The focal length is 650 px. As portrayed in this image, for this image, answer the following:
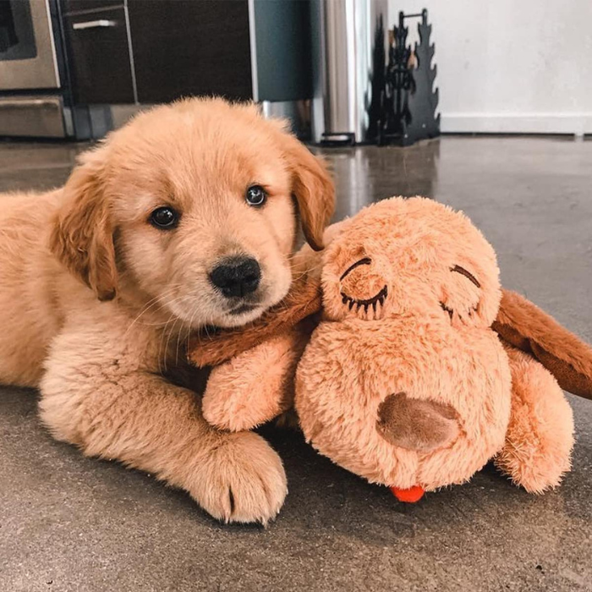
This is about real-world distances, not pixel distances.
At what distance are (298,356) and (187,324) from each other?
23cm

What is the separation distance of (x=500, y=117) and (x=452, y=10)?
101 cm

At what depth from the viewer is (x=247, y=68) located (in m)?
4.85

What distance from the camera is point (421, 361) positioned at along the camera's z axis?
839 millimetres

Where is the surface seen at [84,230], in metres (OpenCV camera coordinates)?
(-0.36, -0.11, 1.13)

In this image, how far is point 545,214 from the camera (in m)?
2.63

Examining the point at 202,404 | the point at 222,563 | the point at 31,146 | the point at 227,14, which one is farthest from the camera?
the point at 31,146

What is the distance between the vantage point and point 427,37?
5.34 m

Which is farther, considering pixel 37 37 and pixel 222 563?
pixel 37 37

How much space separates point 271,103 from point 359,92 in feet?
2.30

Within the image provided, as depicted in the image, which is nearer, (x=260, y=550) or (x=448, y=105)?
(x=260, y=550)

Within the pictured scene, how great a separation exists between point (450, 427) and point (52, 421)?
694 millimetres

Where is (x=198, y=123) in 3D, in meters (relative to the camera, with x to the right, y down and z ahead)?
(-0.17, -0.30, 1.15)

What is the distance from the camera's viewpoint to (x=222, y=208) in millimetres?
1091

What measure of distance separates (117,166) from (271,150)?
28cm

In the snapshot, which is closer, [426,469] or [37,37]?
[426,469]

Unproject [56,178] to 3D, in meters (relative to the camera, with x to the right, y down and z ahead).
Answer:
(-1.34, -0.66, 3.66)

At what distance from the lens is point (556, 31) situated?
17.3 feet

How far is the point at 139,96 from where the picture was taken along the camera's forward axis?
225 inches

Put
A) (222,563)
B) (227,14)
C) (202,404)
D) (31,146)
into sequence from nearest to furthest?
(222,563) → (202,404) → (227,14) → (31,146)

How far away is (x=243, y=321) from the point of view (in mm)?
1023

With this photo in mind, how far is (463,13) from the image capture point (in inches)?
221

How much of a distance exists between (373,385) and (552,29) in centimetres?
535
